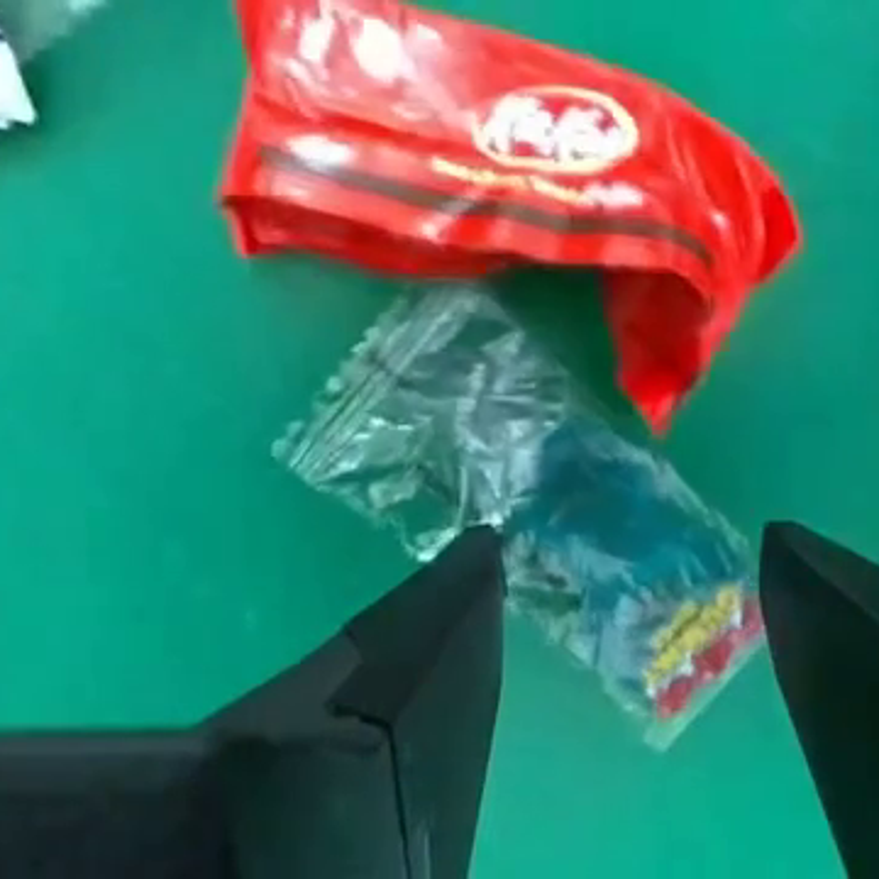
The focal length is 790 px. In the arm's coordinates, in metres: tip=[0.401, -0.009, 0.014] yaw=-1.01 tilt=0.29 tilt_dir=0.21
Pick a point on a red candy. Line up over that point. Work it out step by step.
Red candy: at (452, 155)
Going straight down, the gripper lands at: (616, 560)
Gap right in the picture: about -0.022 m
Gap up in the picture: about 0.053 m
Picture right, in the arm's axes = (cos(yaw), sin(yaw)) = (cos(-1.01), sin(-1.01)) = (0.532, -0.847)
Picture up, in the arm's axes = (-sin(yaw), cos(yaw)) = (0.847, 0.532)
Move = gap right * picture right + gap up * picture up = -0.022 * (0.532, -0.847) + 0.053 * (0.847, 0.532) = (0.033, 0.047) m
New position = tip + move = (0.401, -0.009) + (0.033, 0.047) = (0.434, 0.038) m
Length of the move = sqrt(0.033^2 + 0.047^2) = 0.057 m
Lined up already (within 0.02 m)? 0.057 >= 0.02, so no
